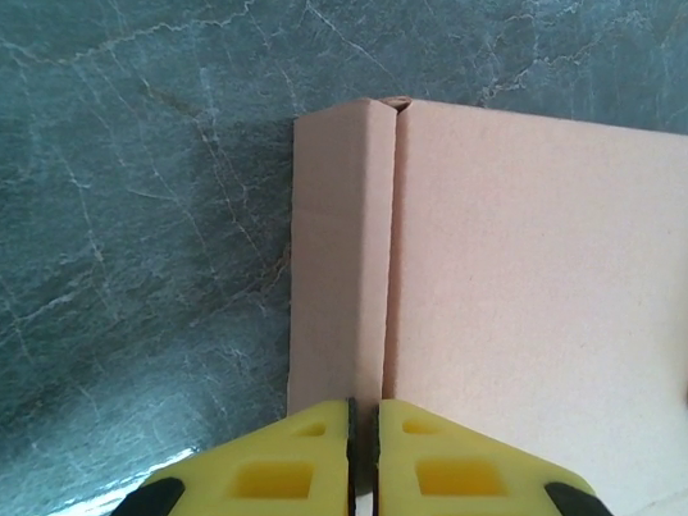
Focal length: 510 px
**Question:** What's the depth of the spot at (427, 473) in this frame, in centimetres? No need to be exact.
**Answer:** 7

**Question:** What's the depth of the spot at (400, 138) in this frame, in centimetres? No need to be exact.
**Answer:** 9

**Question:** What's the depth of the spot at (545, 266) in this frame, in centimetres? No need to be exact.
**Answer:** 11

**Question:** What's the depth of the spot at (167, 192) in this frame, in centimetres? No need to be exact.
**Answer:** 10

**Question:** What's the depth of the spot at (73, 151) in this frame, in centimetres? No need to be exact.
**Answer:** 9

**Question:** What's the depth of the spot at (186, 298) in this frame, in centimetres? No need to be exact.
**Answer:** 11

